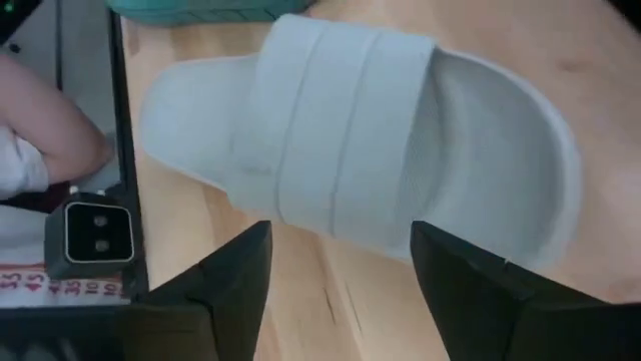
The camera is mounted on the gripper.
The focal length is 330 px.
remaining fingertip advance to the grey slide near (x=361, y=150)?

The grey slide near (x=361, y=150) is 2.7 centimeters ahead.

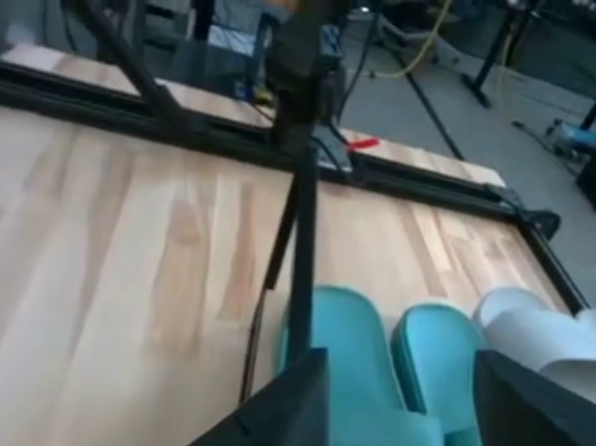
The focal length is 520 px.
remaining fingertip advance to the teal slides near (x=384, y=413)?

The teal slides near (x=384, y=413) is 14.3 centimeters ahead.

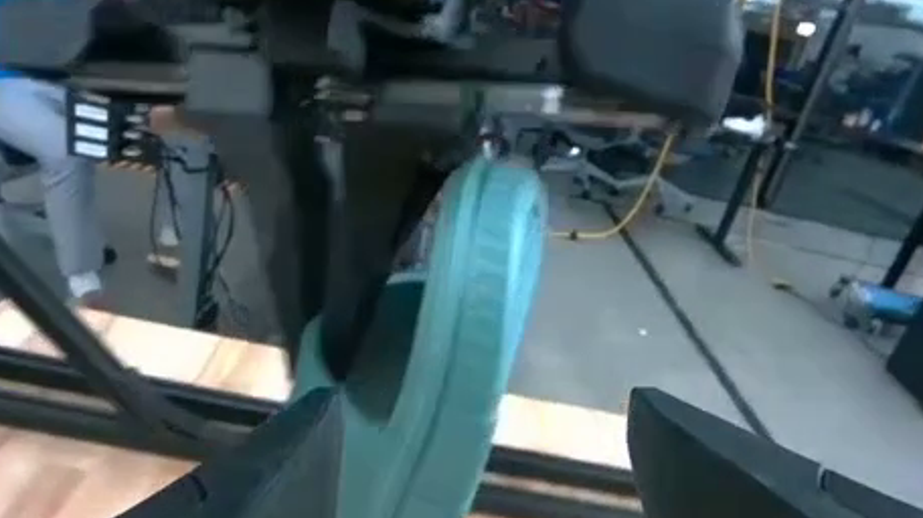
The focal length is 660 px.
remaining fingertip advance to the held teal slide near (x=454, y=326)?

The held teal slide near (x=454, y=326) is 3.0 centimeters ahead.

